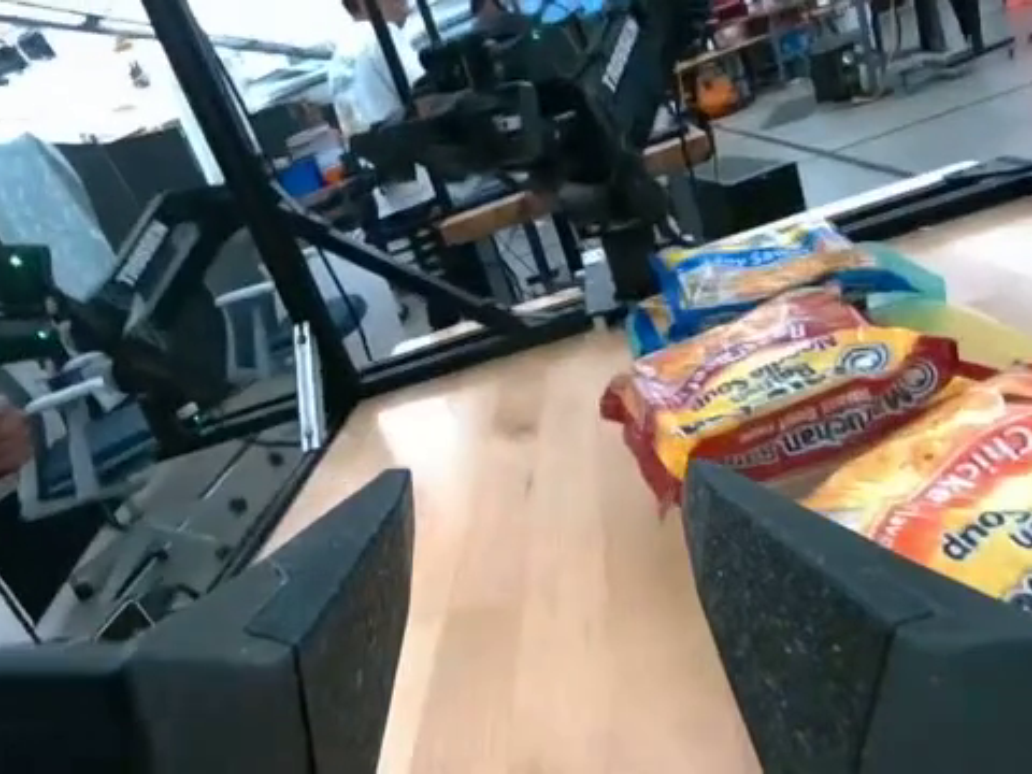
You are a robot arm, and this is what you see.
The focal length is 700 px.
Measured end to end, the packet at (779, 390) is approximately 0.127 metres.
